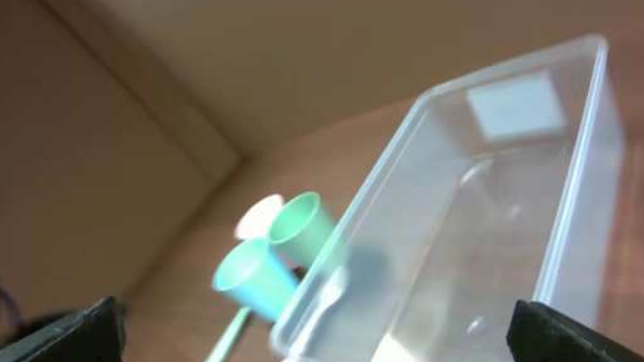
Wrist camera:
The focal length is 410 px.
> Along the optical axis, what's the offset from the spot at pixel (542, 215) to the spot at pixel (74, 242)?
About 51.2 cm
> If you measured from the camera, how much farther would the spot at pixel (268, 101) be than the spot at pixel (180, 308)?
About 23.7 cm
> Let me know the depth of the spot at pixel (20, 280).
About 80.4 cm
